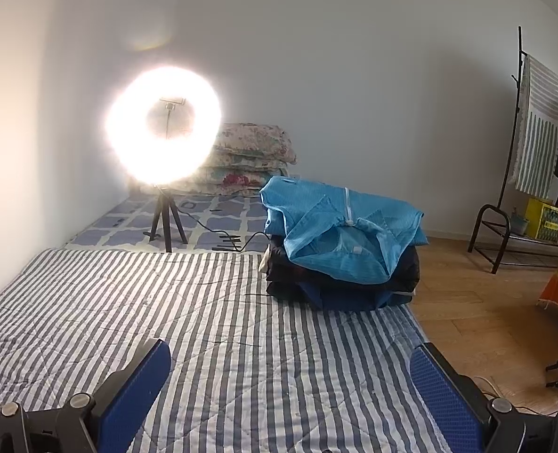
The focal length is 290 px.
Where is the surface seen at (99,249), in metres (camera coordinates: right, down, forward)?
(-0.524, 0.054, 0.727)

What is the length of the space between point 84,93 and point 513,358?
6.381 ft

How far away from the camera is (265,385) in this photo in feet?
1.229

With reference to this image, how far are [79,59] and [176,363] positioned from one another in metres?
1.017

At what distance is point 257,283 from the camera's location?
62.2cm

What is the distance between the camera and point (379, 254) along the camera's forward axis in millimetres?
485

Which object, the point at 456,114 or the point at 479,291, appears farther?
the point at 456,114

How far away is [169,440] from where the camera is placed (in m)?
0.279

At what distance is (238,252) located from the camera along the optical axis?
0.764 metres

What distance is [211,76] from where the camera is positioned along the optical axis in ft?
5.231

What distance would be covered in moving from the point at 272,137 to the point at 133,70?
78.7cm

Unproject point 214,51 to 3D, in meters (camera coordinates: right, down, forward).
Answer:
(-0.407, -1.100, 1.535)

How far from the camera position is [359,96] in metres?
1.688

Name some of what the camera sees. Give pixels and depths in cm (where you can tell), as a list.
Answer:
- clothes rack (554, 154)
- quilt (173, 306): 53.3 cm

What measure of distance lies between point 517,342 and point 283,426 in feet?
4.017

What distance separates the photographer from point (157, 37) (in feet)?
4.332

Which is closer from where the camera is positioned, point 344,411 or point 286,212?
point 344,411

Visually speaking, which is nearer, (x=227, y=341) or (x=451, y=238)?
(x=227, y=341)
